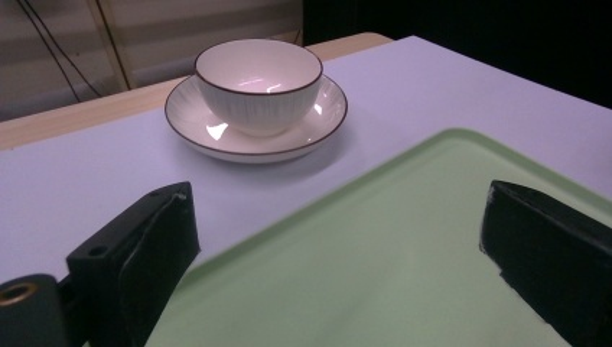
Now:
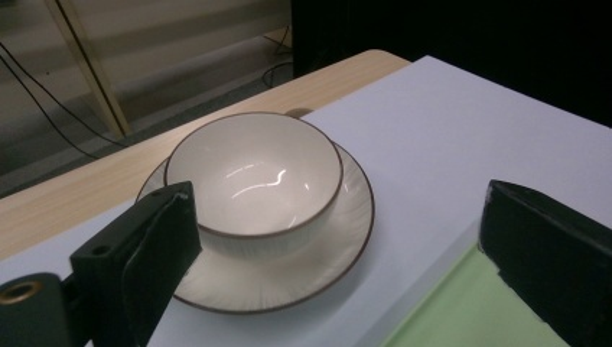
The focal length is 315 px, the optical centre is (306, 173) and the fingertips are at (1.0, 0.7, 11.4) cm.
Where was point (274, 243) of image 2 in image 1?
[269, 103]
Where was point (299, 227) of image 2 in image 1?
[285, 93]
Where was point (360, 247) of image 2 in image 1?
[334, 127]
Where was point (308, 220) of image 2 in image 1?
[292, 90]
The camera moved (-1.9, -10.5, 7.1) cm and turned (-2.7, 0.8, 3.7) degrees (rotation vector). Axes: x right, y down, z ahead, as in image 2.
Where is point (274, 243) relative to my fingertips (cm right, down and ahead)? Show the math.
Same point in image 1: (269, 103)
Lens distortion: small
With the camera's turn undone = (269, 103) rotated by (2.7, -0.8, -3.7) degrees = (259, 90)
Disparity in y = 90 − 243 = -153 px
Pixels from centre = 90 − 173 = -83 px
Depth = (focal length × move down − pixels from centre × move ahead) / disparity = (315 × (-10.5) − (-83) × 7.1) / (-153) = (-3307.5 − (-589.3)) / (-153) = -2718.2 / (-153) = 17.8 cm
Right of the camera = (x − centre x) × depth / focal length = (274 − 306) × 17.8 / 315 = -1.8 cm
Down from the camera = (y − centre y) × depth / focal length = (243 − 173) × 17.8 / 315 = 4.0 cm
From the fingertips = (right, down, depth) − fingertips = (-1.8, 4.0, 17.8) − (1.0, 0.7, 11.4) = (-2.8, 3.3, 6.4) cm
Is that point where the fingertips would close? no
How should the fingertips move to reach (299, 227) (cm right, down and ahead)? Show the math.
Same point in image 1: (285, 93)
Lens distortion: small
With the camera's turn undone = (285, 93) rotated by (2.7, -0.8, -3.7) degrees = (275, 79)
Disparity in y = 79 − 227 = -148 px
Pixels from centre = 79 − 173 = -94 px
Depth = (focal length × move down − pixels from centre × move ahead) / disparity = (315 × (-10.5) − (-94) × 7.1) / (-148) = (-3307.5 − (-667.4)) / (-148) = -2640.1 / (-148) = 17.8 cm
Right of the camera = (x − centre x) × depth / focal length = (299 − 306) × 17.8 / 315 = -0.4 cm
Down from the camera = (y − centre y) × depth / focal length = (227 − 173) × 17.8 / 315 = 3.1 cm
From the fingertips = (right, down, depth) − fingertips = (-0.4, 3.1, 17.8) − (1.0, 0.7, 11.4) = (-1.4, 2.4, 6.4) cm
Is that point where the fingertips would close? no
